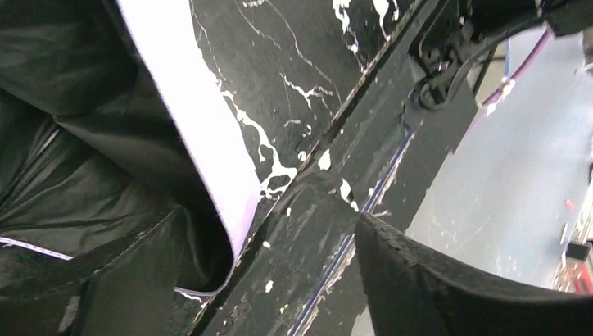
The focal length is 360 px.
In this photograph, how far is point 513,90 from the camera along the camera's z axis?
1.394 feet

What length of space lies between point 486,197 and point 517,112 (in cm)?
11.5

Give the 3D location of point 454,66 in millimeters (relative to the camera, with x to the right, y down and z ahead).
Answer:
(140, -90, 325)

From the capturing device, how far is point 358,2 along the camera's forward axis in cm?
26.0

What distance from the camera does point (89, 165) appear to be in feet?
0.52

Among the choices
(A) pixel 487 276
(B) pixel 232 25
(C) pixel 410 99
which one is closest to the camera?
(A) pixel 487 276

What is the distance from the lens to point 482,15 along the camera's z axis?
0.33 meters

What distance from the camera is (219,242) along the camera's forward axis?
0.621ft

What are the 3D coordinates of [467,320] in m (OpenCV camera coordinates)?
(0.032, 0.029, 0.068)

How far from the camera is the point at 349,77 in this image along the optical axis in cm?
26.0

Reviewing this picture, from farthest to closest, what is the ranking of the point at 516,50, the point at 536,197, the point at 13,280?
1. the point at 536,197
2. the point at 516,50
3. the point at 13,280

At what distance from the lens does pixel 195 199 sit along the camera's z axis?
0.18m

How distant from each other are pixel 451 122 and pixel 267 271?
0.23 metres

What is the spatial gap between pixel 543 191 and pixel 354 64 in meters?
0.40

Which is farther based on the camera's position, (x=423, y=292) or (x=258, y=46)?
(x=258, y=46)

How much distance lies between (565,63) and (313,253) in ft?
1.62

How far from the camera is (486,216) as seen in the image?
410 mm

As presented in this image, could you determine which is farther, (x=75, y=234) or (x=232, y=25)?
(x=232, y=25)

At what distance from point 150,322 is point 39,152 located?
0.09 meters

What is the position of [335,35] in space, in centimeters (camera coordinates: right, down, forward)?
(2.6, -9.1, 24.9)

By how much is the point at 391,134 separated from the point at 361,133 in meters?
0.04

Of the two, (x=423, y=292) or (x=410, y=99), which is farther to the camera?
(x=410, y=99)

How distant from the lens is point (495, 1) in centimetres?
31.3
